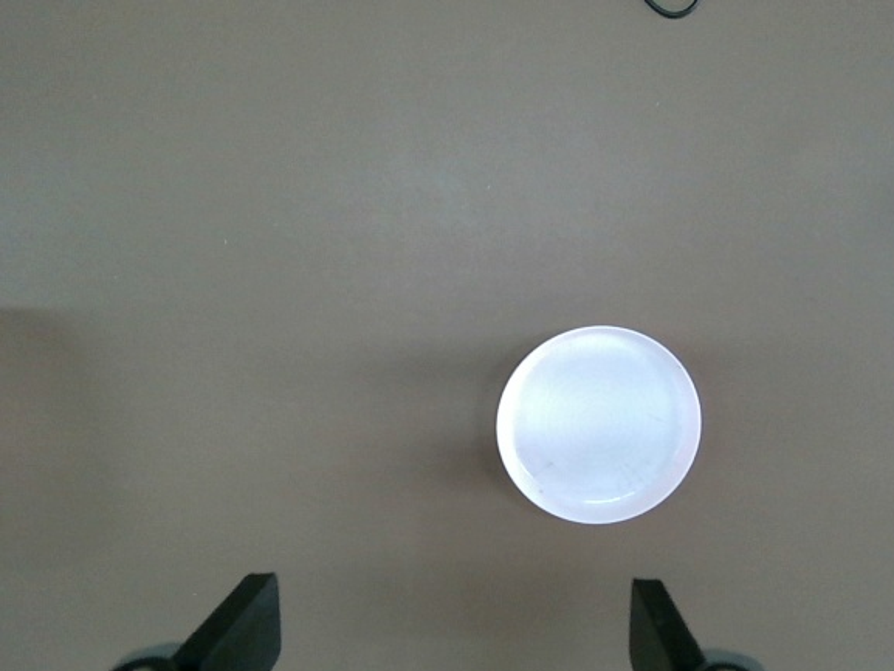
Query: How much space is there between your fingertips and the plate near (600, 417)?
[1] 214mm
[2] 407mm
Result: 2
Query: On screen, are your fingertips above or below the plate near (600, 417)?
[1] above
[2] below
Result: 2
